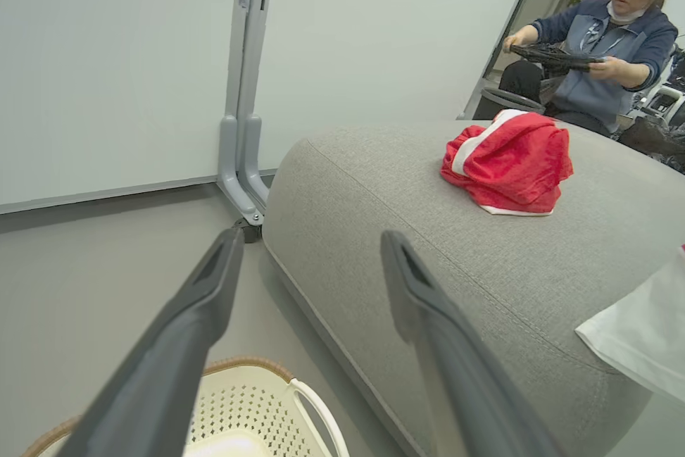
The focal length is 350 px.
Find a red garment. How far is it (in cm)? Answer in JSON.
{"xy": [506, 162], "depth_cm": 41.9}
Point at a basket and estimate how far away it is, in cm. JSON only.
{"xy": [255, 443], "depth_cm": 47.5}
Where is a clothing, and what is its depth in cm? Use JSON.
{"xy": [637, 42], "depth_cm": 134.8}
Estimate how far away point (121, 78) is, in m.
0.636
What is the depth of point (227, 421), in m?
0.467
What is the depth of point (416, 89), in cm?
112.3
